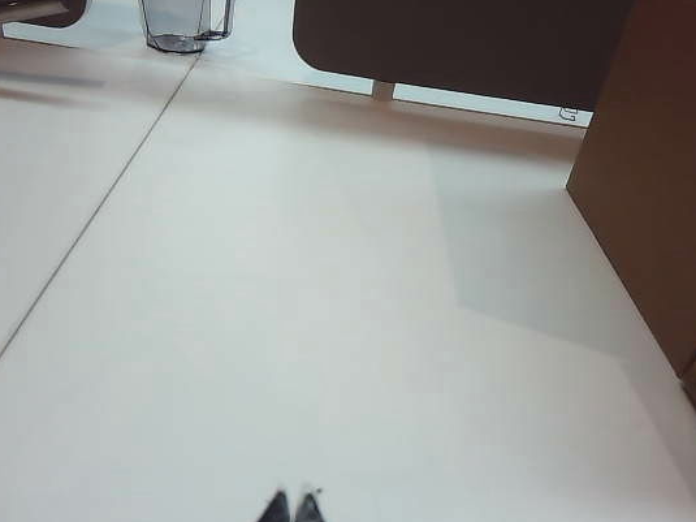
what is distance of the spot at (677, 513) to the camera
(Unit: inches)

10.3

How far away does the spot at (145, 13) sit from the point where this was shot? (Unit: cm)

64.9

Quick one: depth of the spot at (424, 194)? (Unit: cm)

48.0

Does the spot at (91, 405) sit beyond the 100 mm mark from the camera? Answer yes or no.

Yes.

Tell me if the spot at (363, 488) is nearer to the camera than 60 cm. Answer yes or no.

Yes.

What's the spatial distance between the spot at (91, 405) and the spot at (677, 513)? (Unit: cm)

26.5

